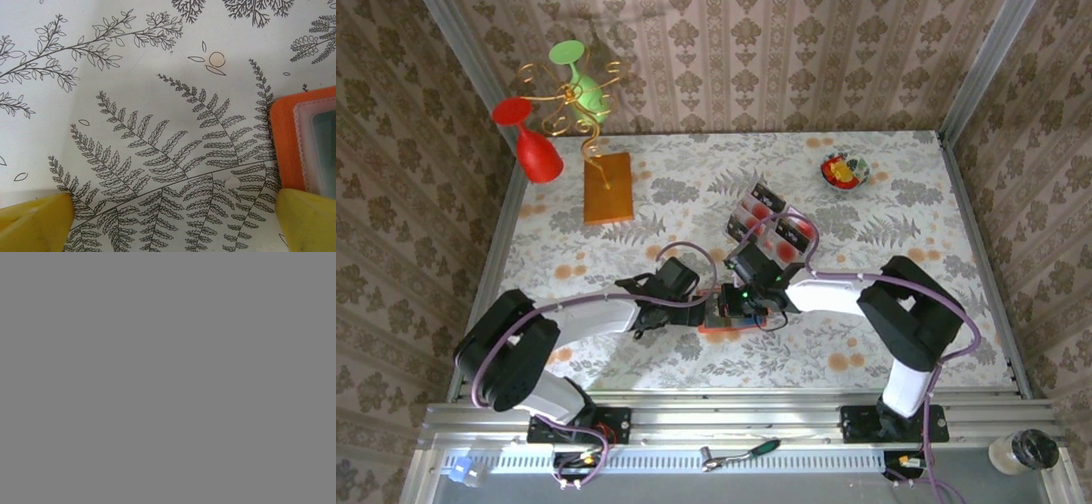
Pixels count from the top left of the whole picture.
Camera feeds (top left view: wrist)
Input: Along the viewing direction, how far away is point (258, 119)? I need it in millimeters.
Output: 96 millimeters.
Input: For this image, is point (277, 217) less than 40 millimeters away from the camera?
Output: No.
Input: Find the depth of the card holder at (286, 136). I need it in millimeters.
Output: 90 millimeters.
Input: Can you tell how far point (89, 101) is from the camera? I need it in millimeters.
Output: 94 millimeters.
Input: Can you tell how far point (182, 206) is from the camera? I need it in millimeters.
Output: 96 millimeters.
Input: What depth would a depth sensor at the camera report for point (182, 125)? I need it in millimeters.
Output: 95 millimeters.
